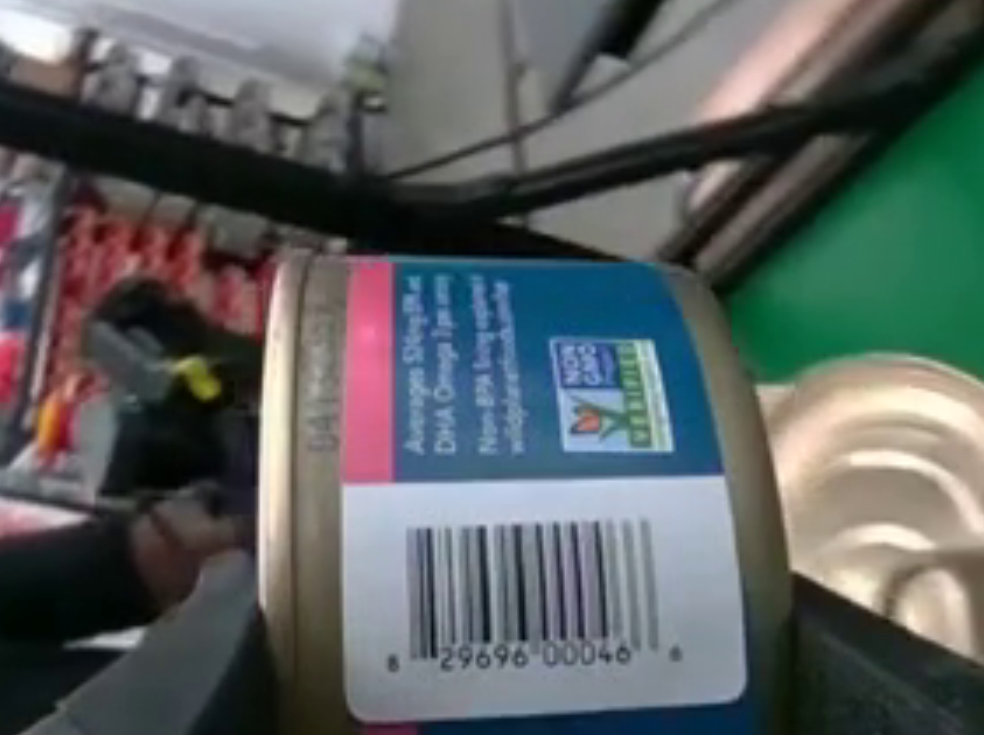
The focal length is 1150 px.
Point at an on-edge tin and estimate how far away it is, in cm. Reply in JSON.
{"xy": [523, 523], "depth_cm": 9.7}
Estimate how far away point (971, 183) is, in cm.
62.8
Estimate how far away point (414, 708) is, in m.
0.093
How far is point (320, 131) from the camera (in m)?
5.407
